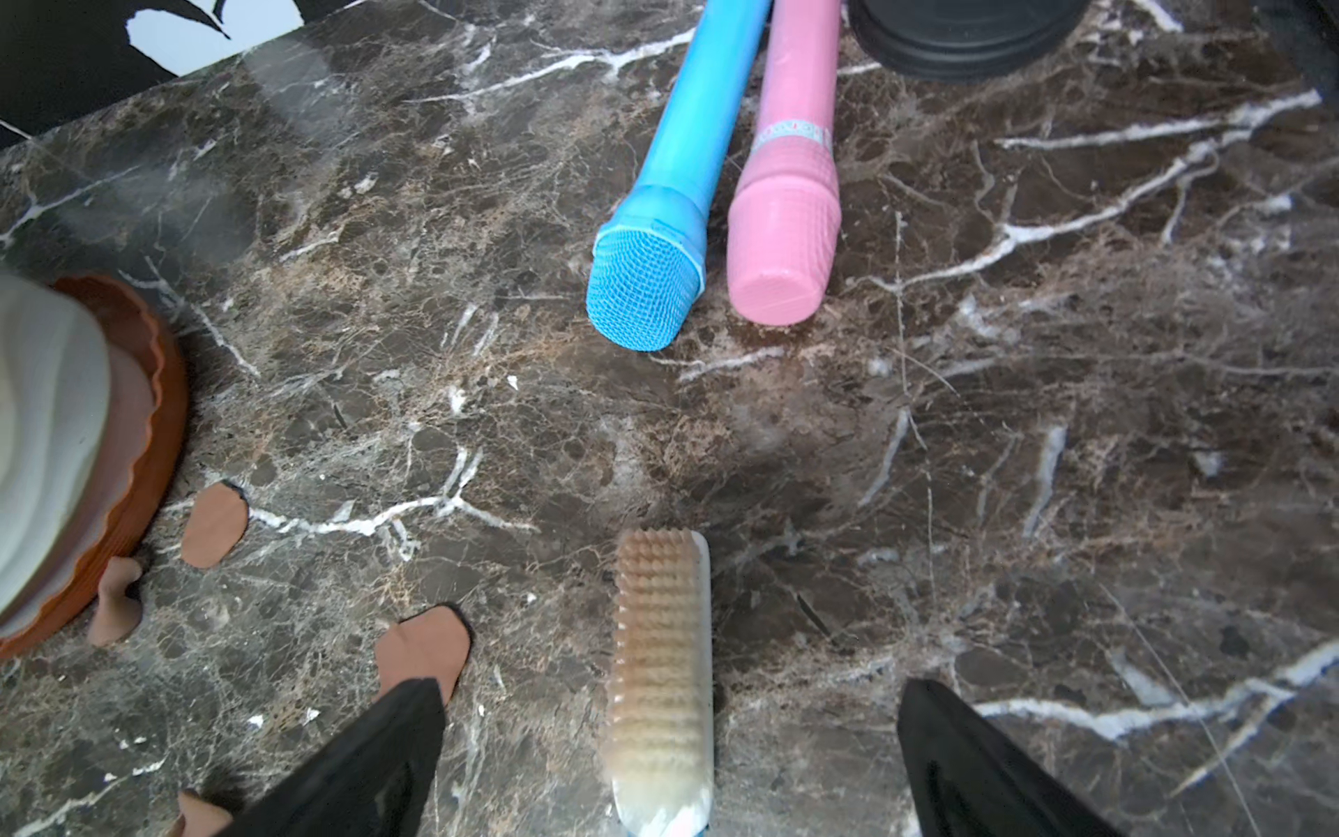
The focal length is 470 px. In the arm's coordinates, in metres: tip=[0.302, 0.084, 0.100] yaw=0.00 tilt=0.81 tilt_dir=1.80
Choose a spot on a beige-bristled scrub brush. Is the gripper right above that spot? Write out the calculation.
Beige-bristled scrub brush: pixel (660, 651)
Where the gripper would land: (721, 652)
Gap right in the image ≈ -0.023 m
Gap up in the image ≈ -0.001 m
Image right, in the arm's axes = (cos(yaw), sin(yaw)) = (cos(0.00), sin(0.00)) = (1.000, 0.000)
Image up, in the arm's axes = (-sin(yaw), cos(yaw)) = (0.000, 1.000)
Move = gap right × image right + gap up × image up = -0.023 × (1.000, 0.000) + (-0.001) × (0.000, 1.000) = (-0.023, -0.001) m
Goal = tip + move = (0.302, 0.084) + (-0.023, -0.001) = (0.279, 0.083) m
Length of the move = √((-0.023)² + (-0.001)²) = 0.023 m
Lined up (within 0.02 m)? 0.023 ≥ 0.02, so no
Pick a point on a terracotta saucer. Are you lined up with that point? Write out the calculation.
Terracotta saucer: pixel (155, 434)
Where the gripper would land: (721, 652)
Gap right in the image ≈ -0.295 m
Gap up in the image ≈ 0.093 m
Image right, in the arm's axes = (cos(yaw), sin(yaw)) = (cos(0.00), sin(0.00)) = (1.000, 0.000)
Image up, in the arm's axes = (-sin(yaw), cos(yaw)) = (0.000, 1.000)
Move = gap right × image right + gap up × image up = -0.295 × (1.000, 0.000) + 0.093 × (0.000, 1.000) = (-0.295, 0.093) m
Goal = tip + move = (0.302, 0.084) + (-0.295, 0.093) = (0.007, 0.177) m
Length of the move = √((-0.295)² + 0.093²) = 0.309 m
Lined up (within 0.02 m)? 0.309 ≥ 0.02, so no
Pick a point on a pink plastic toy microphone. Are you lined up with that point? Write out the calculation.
Pink plastic toy microphone: pixel (791, 162)
Where the gripper would land: (721, 652)
Gap right in the image ≈ 0.038 m
Gap up in the image ≈ 0.167 m
Image right, in the arm's axes = (cos(yaw), sin(yaw)) = (cos(0.00), sin(0.00)) = (1.000, 0.000)
Image up, in the arm's axes = (-sin(yaw), cos(yaw)) = (0.000, 1.000)
Move = gap right × image right + gap up × image up = 0.038 × (1.000, 0.000) + 0.167 × (0.000, 1.000) = (0.038, 0.167) m
Goal = tip + move = (0.302, 0.084) + (0.038, 0.167) = (0.340, 0.251) m
Length of the move = √(0.038² + 0.167²) = 0.171 m
Lined up (within 0.02 m)? 0.171 ≥ 0.02, so no
